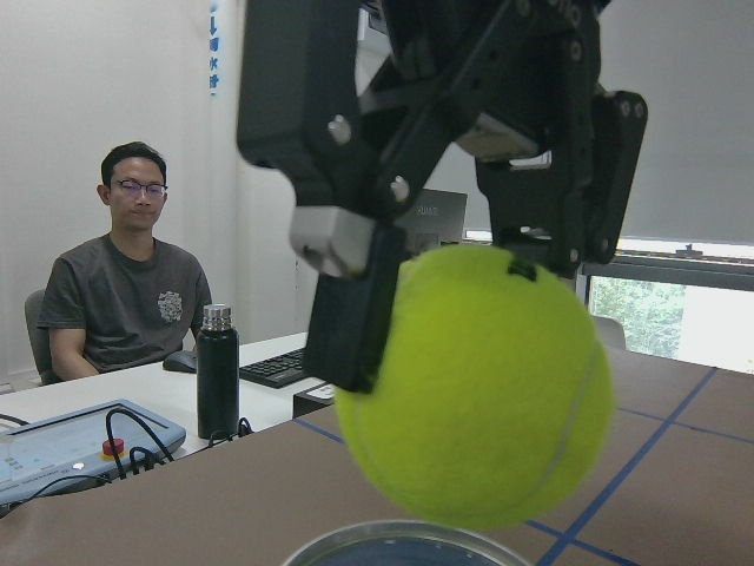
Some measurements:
The real width of the tennis ball seen at x=477, y=429 is roughly 5.7 centimetres.
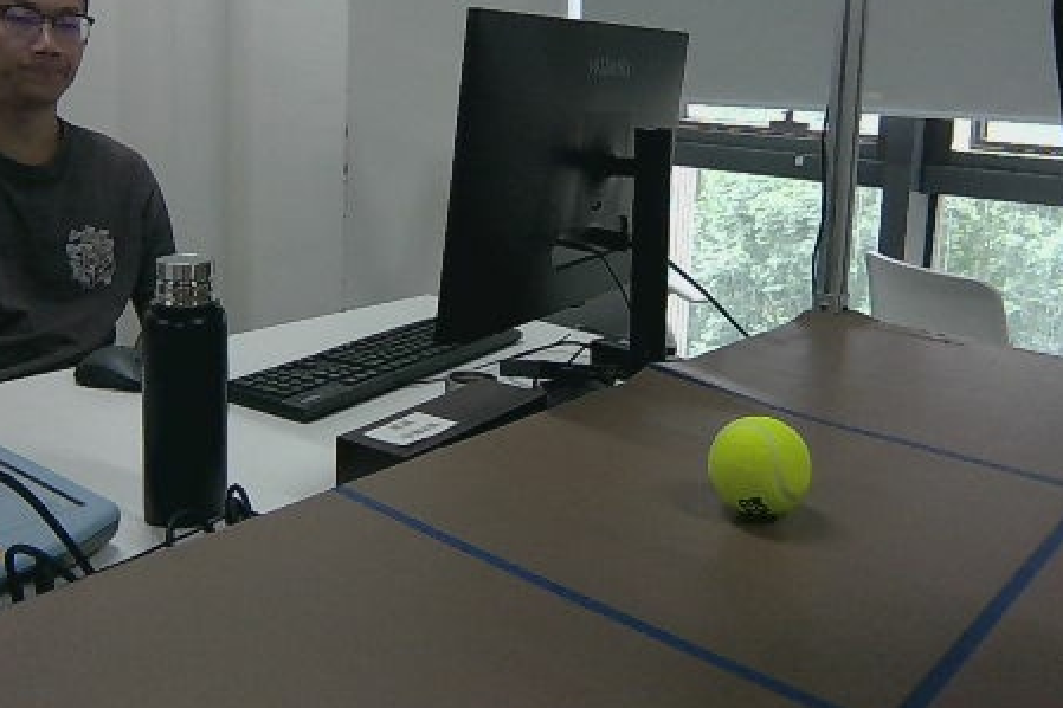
The real width of the black bottle seen at x=181, y=339 is roughly 6.7 centimetres.
